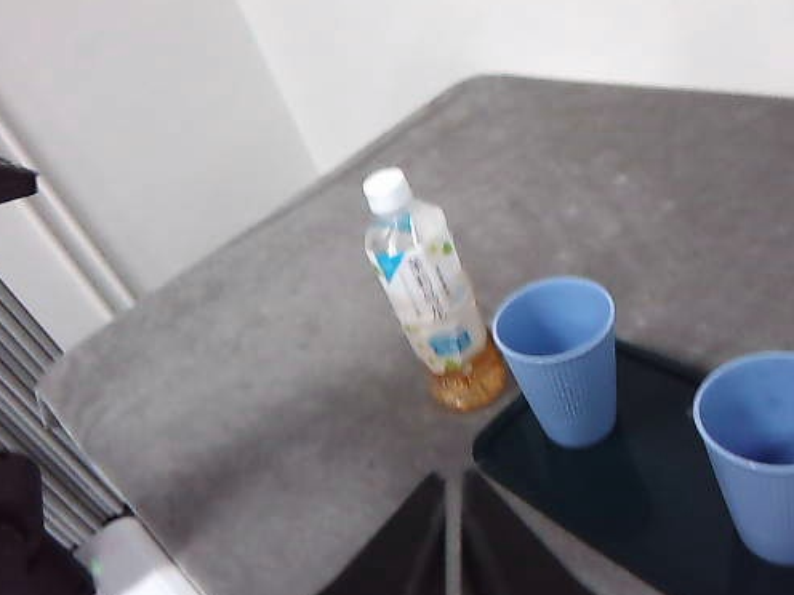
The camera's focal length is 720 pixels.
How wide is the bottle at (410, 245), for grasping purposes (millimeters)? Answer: about 59 mm
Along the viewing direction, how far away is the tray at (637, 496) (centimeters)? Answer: about 48.3 cm
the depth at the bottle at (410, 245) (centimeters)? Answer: about 49.6 cm
